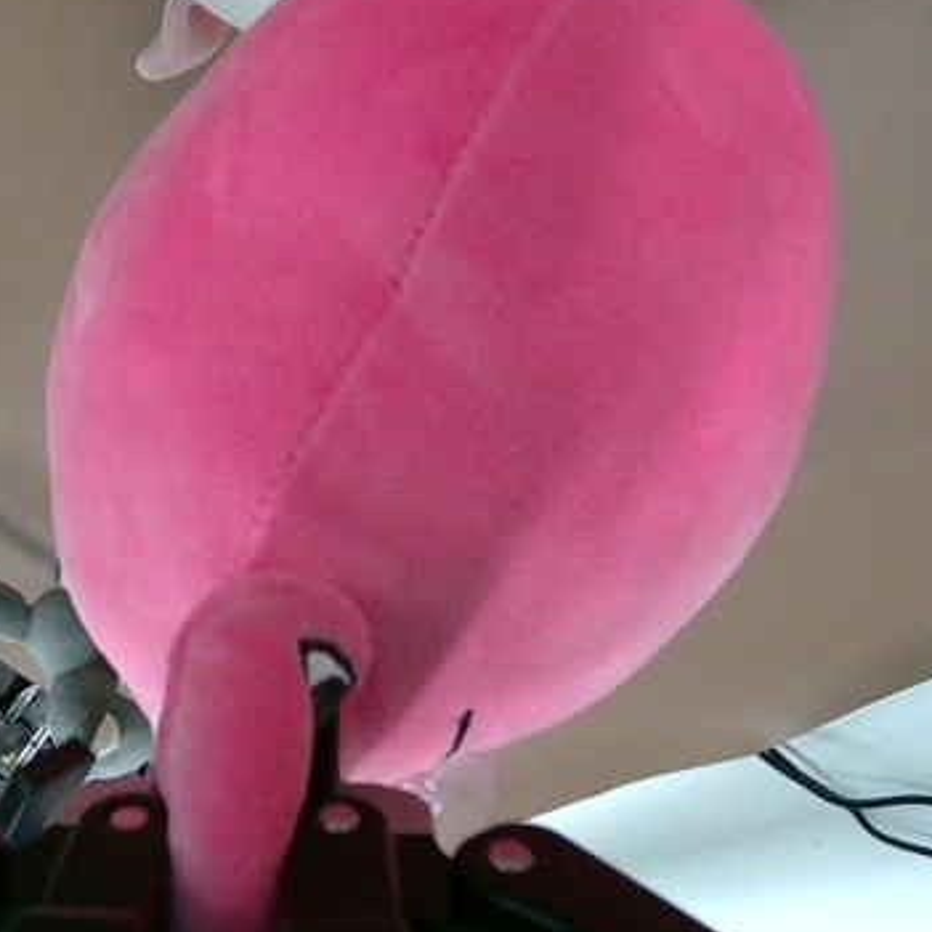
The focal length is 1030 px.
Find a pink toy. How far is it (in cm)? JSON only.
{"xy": [439, 354], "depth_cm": 14.0}
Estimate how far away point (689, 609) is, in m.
0.169
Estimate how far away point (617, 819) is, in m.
0.924
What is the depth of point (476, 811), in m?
0.958
